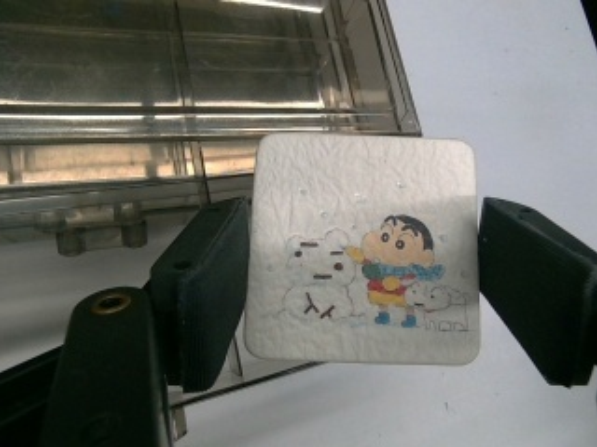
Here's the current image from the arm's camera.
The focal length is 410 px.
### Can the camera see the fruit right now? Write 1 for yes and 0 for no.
0

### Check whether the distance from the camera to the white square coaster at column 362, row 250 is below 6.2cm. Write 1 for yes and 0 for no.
0

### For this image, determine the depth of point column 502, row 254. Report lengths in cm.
8.1

